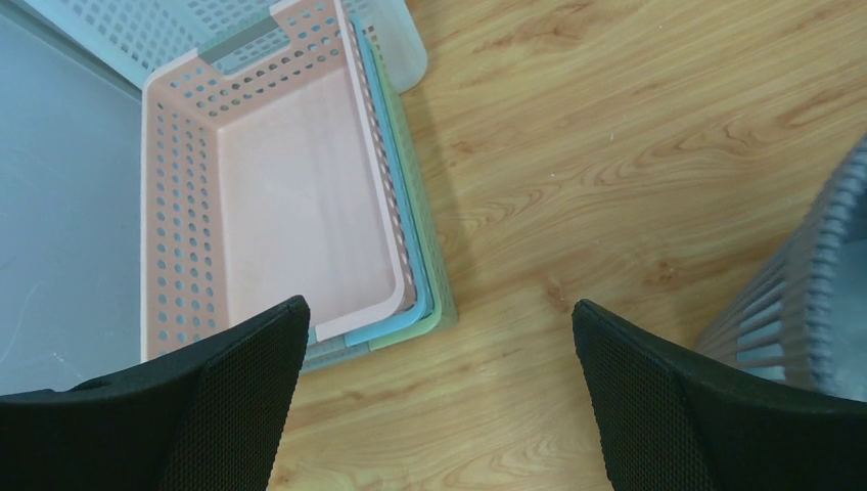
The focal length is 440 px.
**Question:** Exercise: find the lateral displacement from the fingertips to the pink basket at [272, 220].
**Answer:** Approximately 16.5 centimeters left.

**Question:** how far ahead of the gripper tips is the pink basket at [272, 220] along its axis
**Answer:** Estimated 20.8 centimeters.

